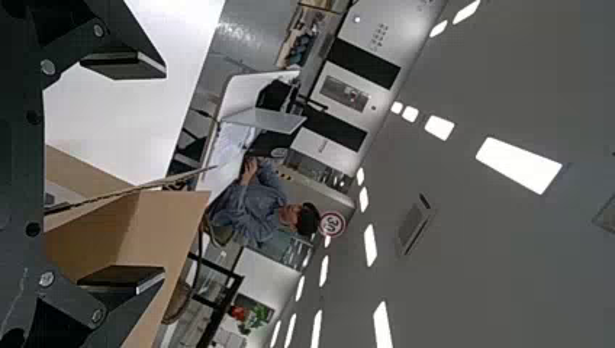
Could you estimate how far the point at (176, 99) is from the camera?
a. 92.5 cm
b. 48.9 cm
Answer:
b
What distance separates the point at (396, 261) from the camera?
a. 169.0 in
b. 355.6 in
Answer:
a
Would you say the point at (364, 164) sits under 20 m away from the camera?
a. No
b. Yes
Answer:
b
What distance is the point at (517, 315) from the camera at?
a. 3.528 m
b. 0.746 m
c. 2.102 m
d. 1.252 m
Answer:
c
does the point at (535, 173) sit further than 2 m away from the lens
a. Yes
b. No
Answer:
a
